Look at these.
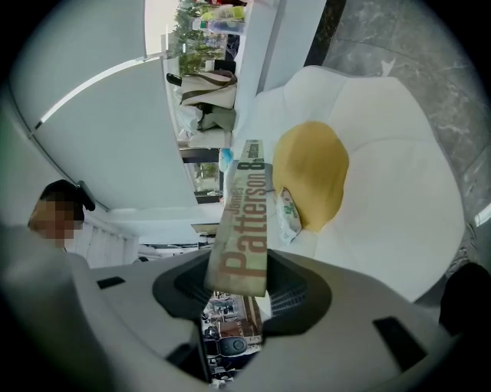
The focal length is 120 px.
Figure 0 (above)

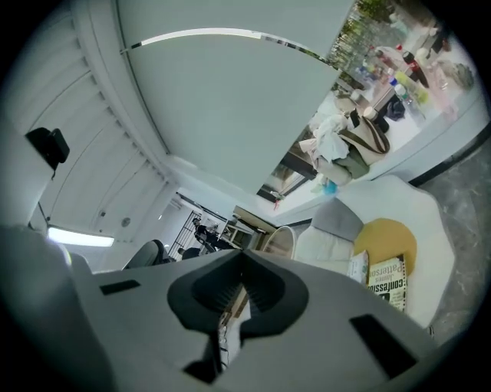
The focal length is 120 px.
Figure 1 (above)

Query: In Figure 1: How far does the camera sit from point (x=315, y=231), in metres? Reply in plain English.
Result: In camera coordinates, point (x=315, y=231) has a depth of 0.691 m.
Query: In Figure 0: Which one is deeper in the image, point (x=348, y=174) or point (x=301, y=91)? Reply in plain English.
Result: In terms of distance to the camera, between point (x=301, y=91) and point (x=348, y=174) the larger belongs to point (x=301, y=91).
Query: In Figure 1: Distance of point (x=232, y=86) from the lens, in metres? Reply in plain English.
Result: Point (x=232, y=86) appears at a camera distance of 0.606 m.
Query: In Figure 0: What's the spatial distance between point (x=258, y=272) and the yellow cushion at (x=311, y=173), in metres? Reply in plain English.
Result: The distance from point (x=258, y=272) to the yellow cushion at (x=311, y=173) is 0.281 m.
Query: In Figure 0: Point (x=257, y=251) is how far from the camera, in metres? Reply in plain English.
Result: The estimated depth of point (x=257, y=251) from the camera is 0.081 m.
